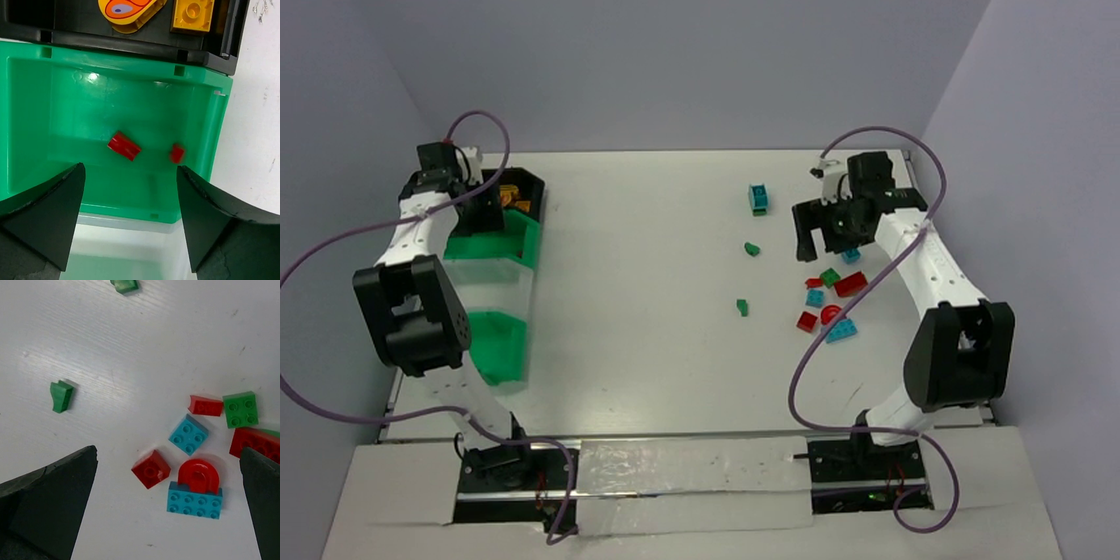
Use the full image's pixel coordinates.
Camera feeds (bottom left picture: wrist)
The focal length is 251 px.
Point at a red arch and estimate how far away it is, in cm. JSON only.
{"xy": [198, 474], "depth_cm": 28.6}
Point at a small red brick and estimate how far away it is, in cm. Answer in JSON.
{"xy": [151, 468], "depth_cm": 28.8}
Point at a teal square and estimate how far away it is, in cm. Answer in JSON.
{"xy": [188, 434], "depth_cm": 26.8}
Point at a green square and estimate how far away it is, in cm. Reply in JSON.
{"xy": [241, 410], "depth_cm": 25.2}
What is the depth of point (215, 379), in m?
0.265
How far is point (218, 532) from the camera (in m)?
0.323
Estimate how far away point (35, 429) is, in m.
0.311
